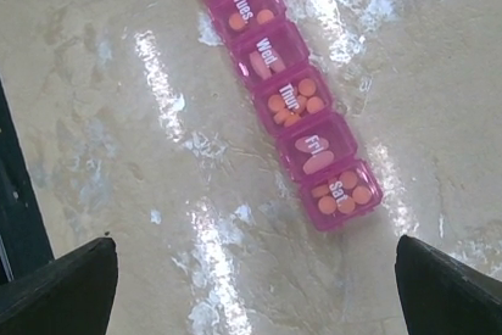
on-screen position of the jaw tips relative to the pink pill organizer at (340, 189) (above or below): Below.
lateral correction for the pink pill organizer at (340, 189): 1.7 inches to the right.
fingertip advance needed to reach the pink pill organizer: 3.2 inches.
